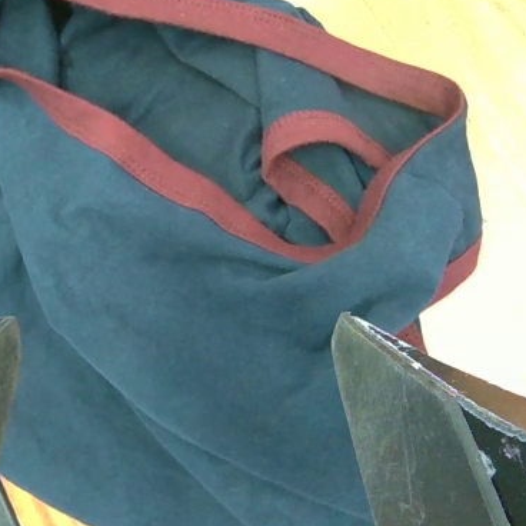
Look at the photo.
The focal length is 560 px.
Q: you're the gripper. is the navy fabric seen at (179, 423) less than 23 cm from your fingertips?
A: yes
